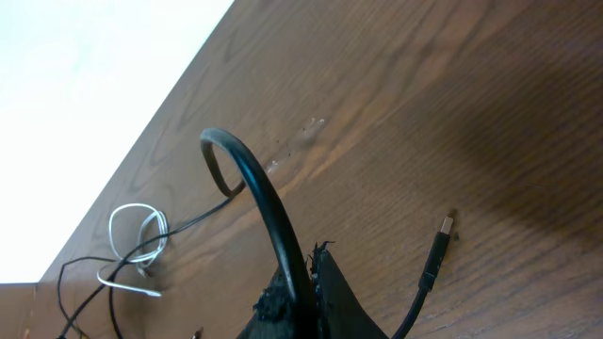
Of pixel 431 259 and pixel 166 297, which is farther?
pixel 166 297

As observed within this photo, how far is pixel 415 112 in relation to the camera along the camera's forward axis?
223 millimetres

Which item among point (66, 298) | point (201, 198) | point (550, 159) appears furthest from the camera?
point (66, 298)

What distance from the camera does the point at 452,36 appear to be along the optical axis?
0.22m

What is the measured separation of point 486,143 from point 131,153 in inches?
25.05

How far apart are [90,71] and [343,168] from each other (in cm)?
46.8

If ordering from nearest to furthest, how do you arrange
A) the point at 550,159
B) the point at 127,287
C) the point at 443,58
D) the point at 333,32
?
the point at 550,159
the point at 443,58
the point at 333,32
the point at 127,287

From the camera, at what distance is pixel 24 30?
0.42 meters

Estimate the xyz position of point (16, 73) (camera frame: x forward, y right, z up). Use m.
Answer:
(0.463, -0.431, 0.144)

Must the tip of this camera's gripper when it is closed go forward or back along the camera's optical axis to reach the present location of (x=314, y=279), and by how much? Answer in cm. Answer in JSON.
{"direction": "back", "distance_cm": 2.0}

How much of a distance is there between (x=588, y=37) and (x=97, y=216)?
2.713 feet

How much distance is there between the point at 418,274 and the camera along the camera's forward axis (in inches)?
7.71

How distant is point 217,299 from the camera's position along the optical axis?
328 millimetres

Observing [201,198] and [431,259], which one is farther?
[201,198]

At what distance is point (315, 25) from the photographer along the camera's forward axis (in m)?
0.32

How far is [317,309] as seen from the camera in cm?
6.3

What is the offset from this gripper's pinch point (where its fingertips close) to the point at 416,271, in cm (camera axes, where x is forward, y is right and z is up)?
(10.2, 7.7, -3.2)

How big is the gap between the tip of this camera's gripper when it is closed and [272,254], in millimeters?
200

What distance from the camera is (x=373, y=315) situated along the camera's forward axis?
0.21 metres

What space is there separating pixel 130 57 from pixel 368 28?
1.327 ft

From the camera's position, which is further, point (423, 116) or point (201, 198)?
point (201, 198)

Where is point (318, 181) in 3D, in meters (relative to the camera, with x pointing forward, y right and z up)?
(0.271, 0.018, -0.012)

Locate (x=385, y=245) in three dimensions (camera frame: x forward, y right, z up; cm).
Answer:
(21.5, 6.1, -5.5)

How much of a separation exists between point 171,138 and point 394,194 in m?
0.41

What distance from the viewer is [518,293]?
16.0 cm

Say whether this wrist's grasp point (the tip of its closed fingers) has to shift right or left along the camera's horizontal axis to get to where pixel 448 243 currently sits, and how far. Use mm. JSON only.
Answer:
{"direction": "right", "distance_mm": 92}

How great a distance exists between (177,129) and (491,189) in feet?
1.48
